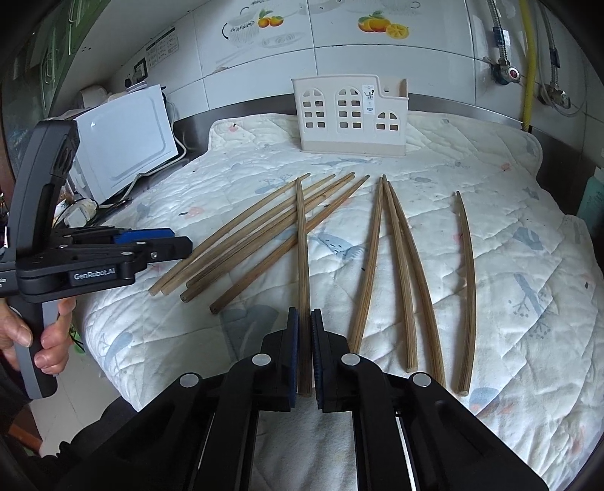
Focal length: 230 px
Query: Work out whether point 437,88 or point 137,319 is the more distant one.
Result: point 437,88
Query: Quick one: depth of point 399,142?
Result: roughly 32.7 cm
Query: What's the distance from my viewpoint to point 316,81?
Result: roughly 29.5 cm
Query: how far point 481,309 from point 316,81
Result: roughly 37.6 cm
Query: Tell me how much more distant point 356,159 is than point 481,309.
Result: roughly 22.3 cm
